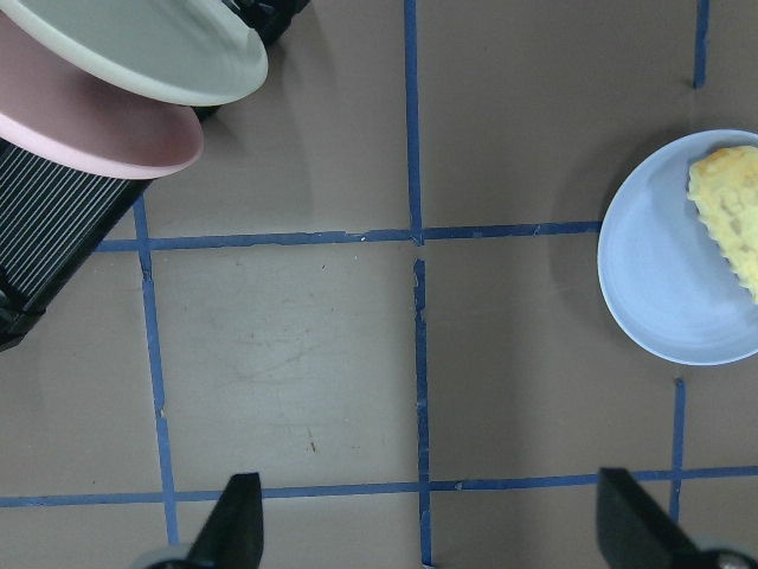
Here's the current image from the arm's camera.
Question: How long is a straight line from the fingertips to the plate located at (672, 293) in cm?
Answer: 41.6

